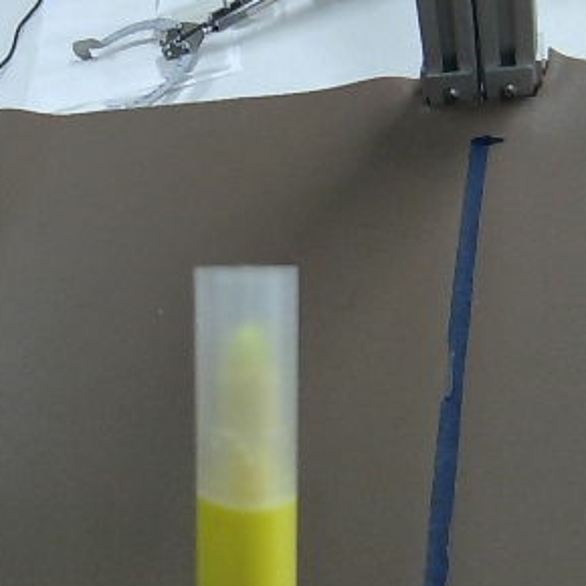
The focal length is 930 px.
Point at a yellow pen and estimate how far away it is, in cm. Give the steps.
Pixel: (247, 304)
Edge pixels: (199, 545), (296, 545)
Size in pixels = 296 - 199 = 97 px
Real size ≈ 1.4 cm
Distance = focal length × real size / size in pixels = 930 × 1.4 / 97 = 13.4 cm
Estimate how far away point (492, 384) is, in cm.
44.9
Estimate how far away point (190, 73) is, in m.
0.86
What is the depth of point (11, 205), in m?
0.66
